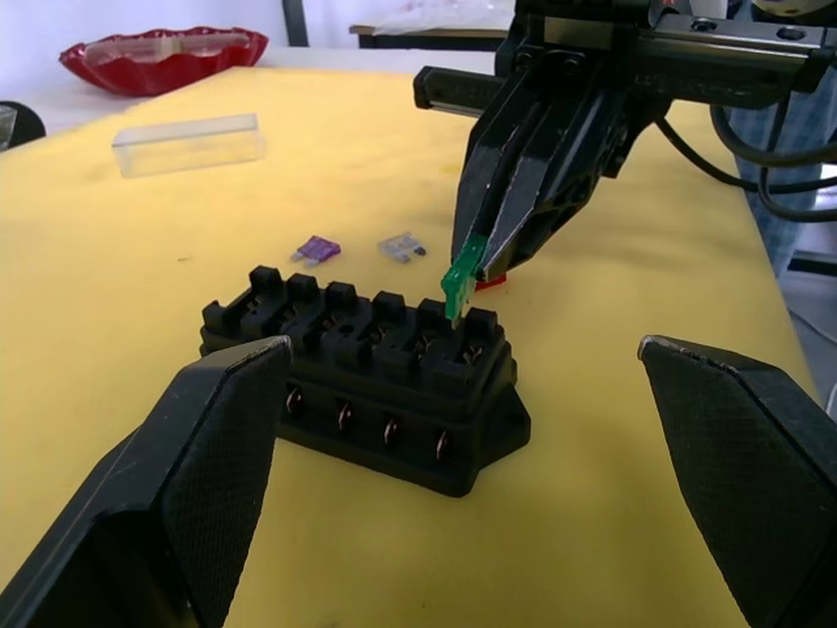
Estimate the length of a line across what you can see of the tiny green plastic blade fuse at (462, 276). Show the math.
Physical size: about 1.9 cm
Opposite edges: (446, 306), (483, 238)
Apparent size = sqrt((483 - 446)^2 + (306 - 238)^2) = 77 px
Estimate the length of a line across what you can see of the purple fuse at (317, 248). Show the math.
Physical size: about 1.9 cm
Opposite edges: (294, 261), (330, 242)
Apparent size = sqrt((330 - 294)^2 + (261 - 242)^2) = 41 px
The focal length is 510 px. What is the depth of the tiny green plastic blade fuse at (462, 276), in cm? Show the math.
Depth = focal length * physical size / apparent size = 510 * 1.9 / 77 = 12.6 cm
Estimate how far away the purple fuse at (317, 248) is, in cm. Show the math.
Depth = focal length * physical size / apparent size = 510 * 1.9 / 41 = 23.6 cm
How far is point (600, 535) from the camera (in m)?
0.117
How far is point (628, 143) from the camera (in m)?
0.164
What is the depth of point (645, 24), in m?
0.137
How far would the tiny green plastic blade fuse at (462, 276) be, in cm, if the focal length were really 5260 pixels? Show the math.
Depth = focal length * physical size / apparent size = 5260 * 1.9 / 77 = 129.8 cm
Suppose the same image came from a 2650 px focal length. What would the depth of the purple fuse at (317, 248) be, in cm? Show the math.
Depth = focal length * physical size / apparent size = 2650 * 1.9 / 41 = 122.8 cm
